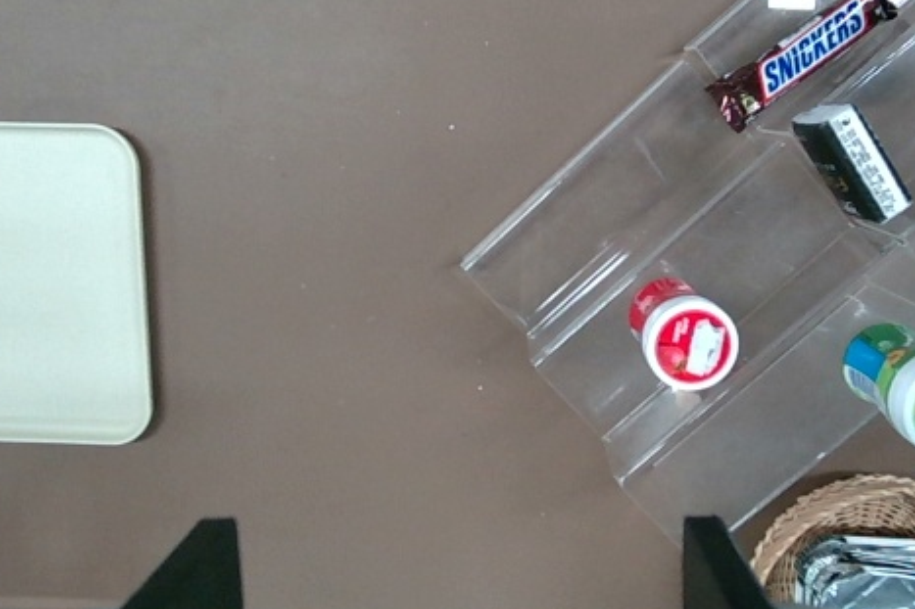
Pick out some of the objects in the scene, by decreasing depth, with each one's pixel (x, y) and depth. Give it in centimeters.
1. black white small box: [837, 140]; 43.4 cm
2. white red bottle: [686, 339]; 41.0 cm

